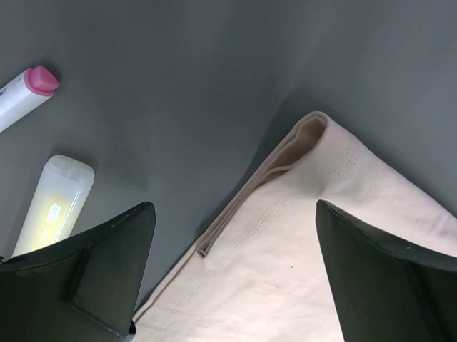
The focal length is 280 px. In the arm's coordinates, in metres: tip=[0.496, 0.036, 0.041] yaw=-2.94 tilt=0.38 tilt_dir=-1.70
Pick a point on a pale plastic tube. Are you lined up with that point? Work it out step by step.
Pale plastic tube: at (53, 203)
Spot straight below the gripper: (230, 190)
Offset right in the image ≈ -0.092 m
Offset up in the image ≈ 0.008 m (as if seen from straight overhead; perspective puts the point's pixel below the landing spot)
Image right, in the arm's axes = (cos(yaw), sin(yaw)) = (cos(-2.94), sin(-2.94)) = (-0.980, -0.200)
Image up, in the arm's axes = (-sin(yaw), cos(yaw)) = (0.200, -0.980)
Move = offset right × image right + offset up × image up = -0.092 × (-0.980, -0.200) + 0.008 × (0.200, -0.980) = (0.092, 0.011) m
New position = tip + move = (0.496, 0.036) + (0.092, 0.011) = (0.588, 0.047) m
Length of the move = √(0.092² + 0.011²) = 0.093 m
Lined up (within 0.02 m)? 0.093 ≥ 0.02, so no
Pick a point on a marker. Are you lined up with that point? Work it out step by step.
Marker: at (26, 92)
Spot straight below the gripper: (230, 190)
Offset right in the image ≈ -0.086 m
Offset up in the image ≈ 0.064 m
Image right, in the arm's axes = (cos(yaw), sin(yaw)) = (cos(-2.94), sin(-2.94)) = (-0.980, -0.200)
Image up, in the arm's axes = (-sin(yaw), cos(yaw)) = (0.200, -0.980)
Move = offset right × image right + offset up × image up = -0.086 × (-0.980, -0.200) + 0.064 × (0.200, -0.980) = (0.097, -0.046) m
New position = tip + move = (0.496, 0.036) + (0.097, -0.046) = (0.593, -0.010) m
Length of the move = √(0.097² + (-0.046)²) = 0.107 m
Lined up (within 0.02 m)? 0.107 ≥ 0.02, so no
